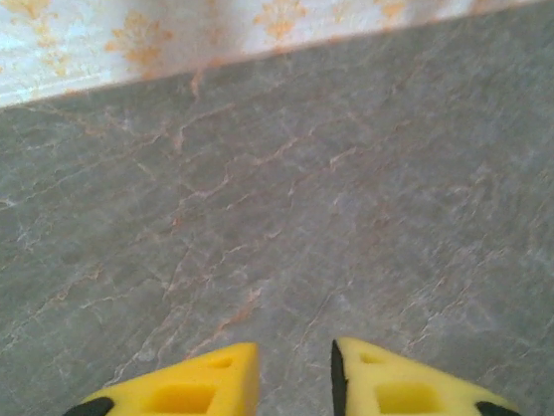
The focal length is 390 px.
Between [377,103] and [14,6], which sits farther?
[377,103]

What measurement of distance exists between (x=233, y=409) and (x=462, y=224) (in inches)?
12.20

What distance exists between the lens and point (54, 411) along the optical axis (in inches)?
9.13

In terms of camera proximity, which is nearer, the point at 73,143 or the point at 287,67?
the point at 73,143

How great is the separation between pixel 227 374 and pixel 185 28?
14.21 inches

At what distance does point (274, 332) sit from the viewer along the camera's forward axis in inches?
10.50

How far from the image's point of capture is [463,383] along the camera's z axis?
6.4cm

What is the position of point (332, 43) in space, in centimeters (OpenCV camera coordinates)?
(6.4, -18.7, 44.4)

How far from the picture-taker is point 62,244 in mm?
288

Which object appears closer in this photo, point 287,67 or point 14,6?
point 14,6

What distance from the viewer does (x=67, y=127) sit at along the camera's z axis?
0.346 m

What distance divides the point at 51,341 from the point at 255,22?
0.330 metres

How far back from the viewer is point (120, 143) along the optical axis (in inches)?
13.47

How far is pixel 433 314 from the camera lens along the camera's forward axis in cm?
28.2

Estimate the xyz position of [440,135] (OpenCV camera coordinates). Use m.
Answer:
(0.161, -0.071, 0.381)

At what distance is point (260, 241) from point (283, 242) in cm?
1.9

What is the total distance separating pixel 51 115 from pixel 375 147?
0.964ft

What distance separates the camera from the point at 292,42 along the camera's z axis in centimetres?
43.3

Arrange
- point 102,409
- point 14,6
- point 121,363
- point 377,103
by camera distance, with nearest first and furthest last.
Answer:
1. point 102,409
2. point 121,363
3. point 14,6
4. point 377,103

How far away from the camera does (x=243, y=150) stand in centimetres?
34.9

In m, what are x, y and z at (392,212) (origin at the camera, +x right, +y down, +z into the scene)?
(0.098, 0.004, 0.328)

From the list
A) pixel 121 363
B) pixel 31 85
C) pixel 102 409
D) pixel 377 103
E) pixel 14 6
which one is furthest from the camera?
pixel 377 103

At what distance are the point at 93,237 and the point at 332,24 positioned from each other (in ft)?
1.093
